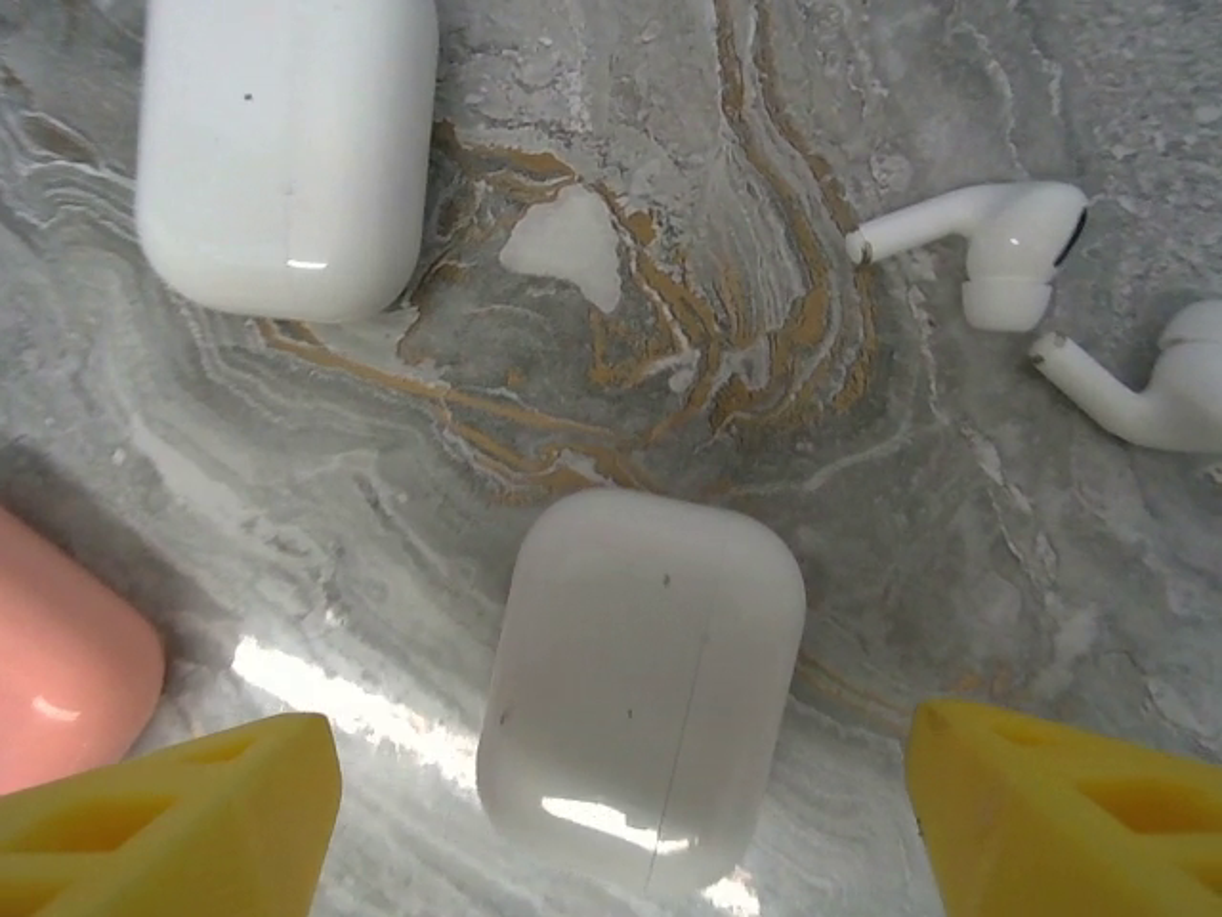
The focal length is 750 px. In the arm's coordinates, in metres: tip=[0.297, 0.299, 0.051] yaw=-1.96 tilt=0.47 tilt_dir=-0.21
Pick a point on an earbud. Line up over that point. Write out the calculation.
Earbud: at (1020, 228)
Where the gripper would land: (629, 711)
Offset right in the image ≈ 0.057 m
Offset up in the image ≈ 0.068 m
Image right, in the arm's axes = (cos(yaw), sin(yaw)) = (cos(-1.96), sin(-1.96)) = (-0.379, -0.925)
Image up, in the arm's axes = (-sin(yaw), cos(yaw)) = (0.925, -0.379)
Move = offset right × image right + offset up × image up = 0.057 × (-0.379, -0.925) + 0.068 × (0.925, -0.379) = (0.041, -0.078) m
Goal = tip + move = (0.297, 0.299) + (0.041, -0.078) = (0.338, 0.221) m
Length of the move = √(0.041² + (-0.078)²) = 0.088 m
Lined up before moving (within 0.02 m)? 0.088 ≥ 0.02, so no
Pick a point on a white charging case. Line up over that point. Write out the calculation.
White charging case: at (287, 109)
Where the gripper would land: (629, 711)
Offset right in the image ≈ -0.049 m
Offset up in the image ≈ 0.087 m
Image right, in the arm's axes = (cos(yaw), sin(yaw)) = (cos(-1.96), sin(-1.96)) = (-0.379, -0.925)
Image up, in the arm's axes = (-sin(yaw), cos(yaw)) = (0.925, -0.379)
Move = offset right × image right + offset up × image up = -0.049 × (-0.379, -0.925) + 0.087 × (0.925, -0.379) = (0.099, 0.012) m
Goal = tip + move = (0.297, 0.299) + (0.099, 0.012) = (0.396, 0.311) m
Length of the move = √(0.099² + 0.012²) = 0.100 m
Lined up before moving (within 0.02 m)? 0.100 ≥ 0.02, so no
